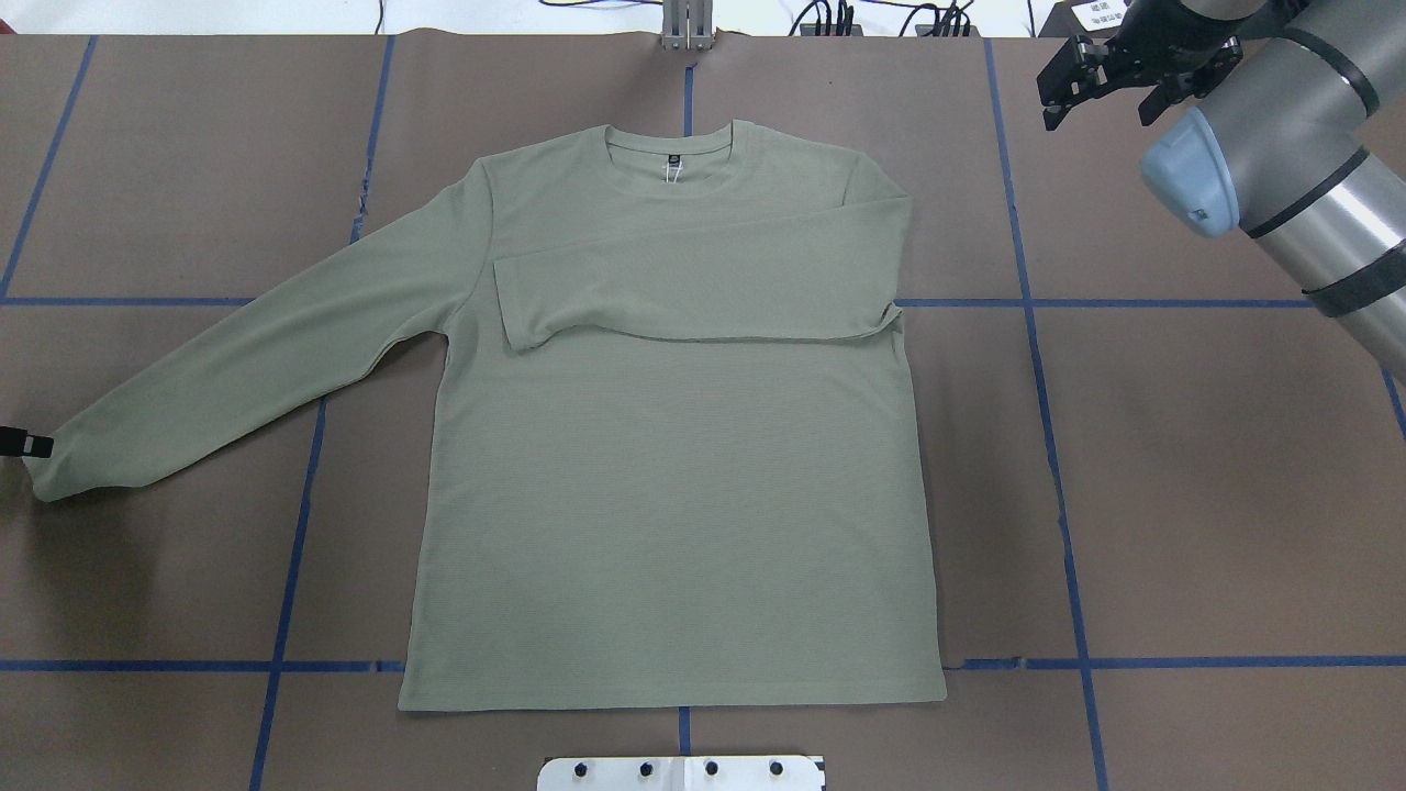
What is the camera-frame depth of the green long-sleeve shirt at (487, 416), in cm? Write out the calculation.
Opposite edges: (58, 426), (916, 407)
Real span: about 93.1 cm
Span in the image = sqrt((916 - 58)^2 + (426 - 407)^2) = 858 px
Focal length: about 770 px
Distance from the camera = focal length * real span / span in the image = 770 * 93.1 / 858 = 83.6 cm
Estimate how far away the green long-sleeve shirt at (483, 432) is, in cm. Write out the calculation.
Opposite edges: (477, 157), (489, 708)
Real span: about 63.5 cm
Span in the image = sqrt((489 - 477)^2 + (708 - 157)^2) = 551 px
Distance from the camera = focal length * real span / span in the image = 770 * 63.5 / 551 = 88.7 cm
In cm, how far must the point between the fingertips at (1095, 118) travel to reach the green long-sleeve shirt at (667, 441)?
52.4
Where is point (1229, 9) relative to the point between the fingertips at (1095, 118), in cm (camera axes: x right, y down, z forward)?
0.0, -0.9, -18.4
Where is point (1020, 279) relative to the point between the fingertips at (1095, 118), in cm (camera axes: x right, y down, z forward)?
0.8, 12.3, 19.0
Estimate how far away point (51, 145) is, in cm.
96.2
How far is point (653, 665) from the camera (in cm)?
75.1
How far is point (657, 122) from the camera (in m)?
0.986
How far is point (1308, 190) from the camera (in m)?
0.460
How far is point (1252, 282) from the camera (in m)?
0.909
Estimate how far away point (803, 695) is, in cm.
74.3
